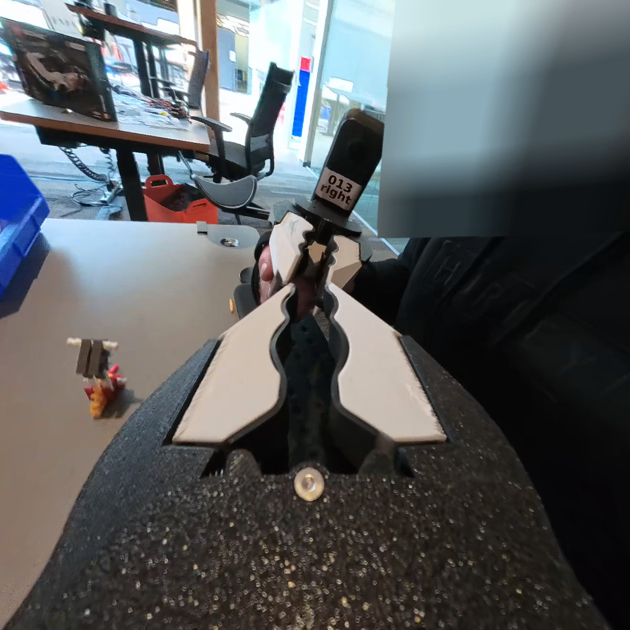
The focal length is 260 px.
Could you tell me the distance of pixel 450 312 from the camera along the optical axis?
0.281 metres

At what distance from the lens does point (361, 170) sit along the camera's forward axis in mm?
240

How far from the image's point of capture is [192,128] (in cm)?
148.1

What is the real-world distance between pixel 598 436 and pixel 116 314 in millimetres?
455

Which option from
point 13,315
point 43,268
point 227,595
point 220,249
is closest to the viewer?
point 227,595

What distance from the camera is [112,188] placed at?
2.106m

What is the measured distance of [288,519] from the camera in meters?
0.047

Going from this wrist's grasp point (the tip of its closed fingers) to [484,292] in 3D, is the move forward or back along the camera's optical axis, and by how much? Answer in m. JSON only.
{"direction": "forward", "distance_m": 0.101}

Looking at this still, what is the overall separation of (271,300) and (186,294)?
30.7cm

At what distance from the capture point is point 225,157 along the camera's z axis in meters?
1.749

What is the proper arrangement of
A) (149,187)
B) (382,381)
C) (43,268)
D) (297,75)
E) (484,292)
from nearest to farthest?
1. (382,381)
2. (484,292)
3. (43,268)
4. (149,187)
5. (297,75)

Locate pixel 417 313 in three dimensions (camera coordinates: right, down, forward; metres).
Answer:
(0.126, -0.001, 0.324)

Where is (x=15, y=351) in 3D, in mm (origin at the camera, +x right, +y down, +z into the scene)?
(-299, 36, 264)

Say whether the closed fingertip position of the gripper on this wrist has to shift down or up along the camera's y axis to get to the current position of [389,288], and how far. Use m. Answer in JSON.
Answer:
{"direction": "up", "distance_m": 0.027}

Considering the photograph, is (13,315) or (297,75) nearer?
(13,315)

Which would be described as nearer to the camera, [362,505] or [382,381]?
[362,505]

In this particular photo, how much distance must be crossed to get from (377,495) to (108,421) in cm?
27.5

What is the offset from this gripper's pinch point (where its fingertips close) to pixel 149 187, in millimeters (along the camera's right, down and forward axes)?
(-1058, -801, 1540)

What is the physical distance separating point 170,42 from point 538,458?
9.263 ft

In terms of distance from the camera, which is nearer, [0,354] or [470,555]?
[470,555]

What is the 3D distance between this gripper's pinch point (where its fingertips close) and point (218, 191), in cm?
40.6

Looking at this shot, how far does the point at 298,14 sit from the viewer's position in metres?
3.470

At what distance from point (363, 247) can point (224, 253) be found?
0.323 metres

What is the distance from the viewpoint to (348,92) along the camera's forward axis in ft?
11.621

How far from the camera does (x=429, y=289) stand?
31.7cm

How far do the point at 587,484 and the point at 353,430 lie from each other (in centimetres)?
20.8

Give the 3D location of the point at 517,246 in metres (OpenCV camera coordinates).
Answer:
(0.184, -0.062, 0.240)
